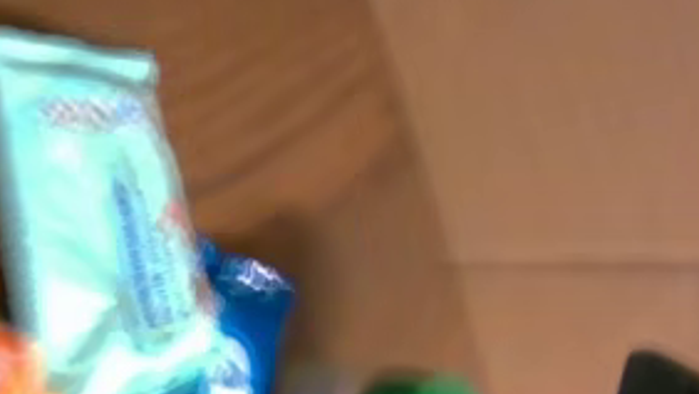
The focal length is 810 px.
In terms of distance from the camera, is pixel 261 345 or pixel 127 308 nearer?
pixel 127 308

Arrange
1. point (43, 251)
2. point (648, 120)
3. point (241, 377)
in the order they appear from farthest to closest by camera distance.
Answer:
point (648, 120)
point (241, 377)
point (43, 251)

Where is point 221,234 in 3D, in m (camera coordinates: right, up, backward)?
(-0.056, -0.016, -0.347)

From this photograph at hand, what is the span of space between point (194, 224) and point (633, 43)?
0.210m

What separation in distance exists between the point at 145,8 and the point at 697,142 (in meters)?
0.248

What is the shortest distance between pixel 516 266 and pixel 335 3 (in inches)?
6.87

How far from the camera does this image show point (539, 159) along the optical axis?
17.05 inches

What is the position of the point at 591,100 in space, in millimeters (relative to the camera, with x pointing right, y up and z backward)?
(110, 46, -404)

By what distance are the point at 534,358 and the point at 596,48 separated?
0.610 feet

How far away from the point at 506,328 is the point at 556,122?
133 millimetres

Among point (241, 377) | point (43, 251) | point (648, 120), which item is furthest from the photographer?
point (648, 120)

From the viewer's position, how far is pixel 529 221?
45.4cm

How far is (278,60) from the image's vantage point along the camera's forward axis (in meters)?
0.386

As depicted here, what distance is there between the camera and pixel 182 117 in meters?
0.333

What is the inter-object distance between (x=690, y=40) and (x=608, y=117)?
0.166 ft

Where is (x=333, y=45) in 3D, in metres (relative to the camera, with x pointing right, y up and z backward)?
(-0.009, 0.079, -0.420)

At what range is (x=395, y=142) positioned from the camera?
0.457m

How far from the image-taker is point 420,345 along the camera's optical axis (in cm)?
46.0

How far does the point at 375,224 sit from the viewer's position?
43.6 centimetres

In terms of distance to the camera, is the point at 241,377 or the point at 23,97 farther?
the point at 241,377

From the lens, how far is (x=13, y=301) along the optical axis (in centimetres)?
26.4

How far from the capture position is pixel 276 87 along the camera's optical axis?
383mm

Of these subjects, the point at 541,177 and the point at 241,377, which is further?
the point at 541,177
